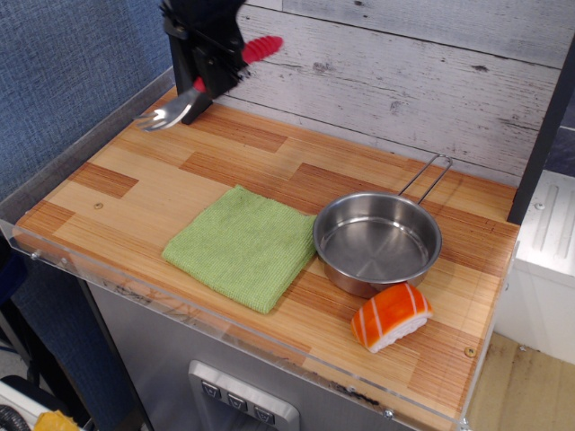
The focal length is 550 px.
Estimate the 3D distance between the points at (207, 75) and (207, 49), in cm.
2.2
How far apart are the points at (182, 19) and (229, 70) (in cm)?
4.6
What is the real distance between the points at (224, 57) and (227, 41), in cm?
2.0
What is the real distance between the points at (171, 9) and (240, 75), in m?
0.069
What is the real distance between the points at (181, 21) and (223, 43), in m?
0.040
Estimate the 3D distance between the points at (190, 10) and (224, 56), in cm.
3.8
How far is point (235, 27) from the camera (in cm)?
36.7
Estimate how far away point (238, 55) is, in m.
0.364
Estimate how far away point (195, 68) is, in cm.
43.2
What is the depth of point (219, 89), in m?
0.418
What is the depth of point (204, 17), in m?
0.369
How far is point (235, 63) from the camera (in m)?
0.370
